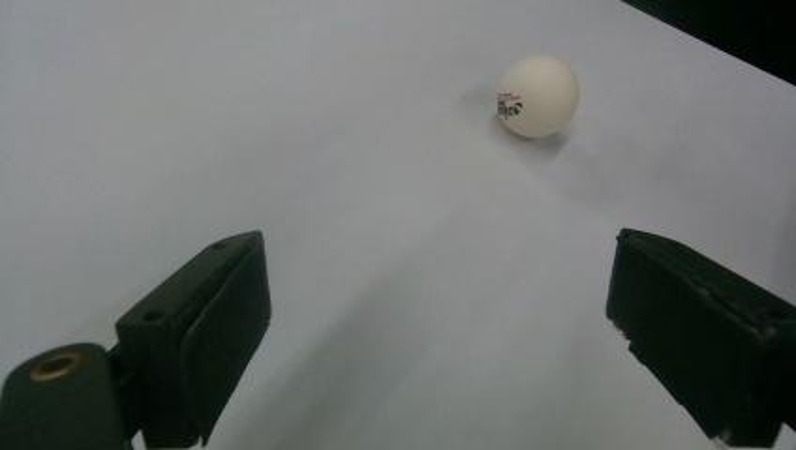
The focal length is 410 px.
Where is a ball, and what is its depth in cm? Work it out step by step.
Location: (537, 94)
Edge pixels: (496, 96), (579, 96)
Size in the image = 579 - 496 = 83 px
Actual size ~ 3.9 cm
Depth = focal length * actual size / size in the image = 410 * 3.9 / 83 = 19.3 cm
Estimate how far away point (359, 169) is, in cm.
18.5
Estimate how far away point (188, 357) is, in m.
0.060
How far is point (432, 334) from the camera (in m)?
0.147
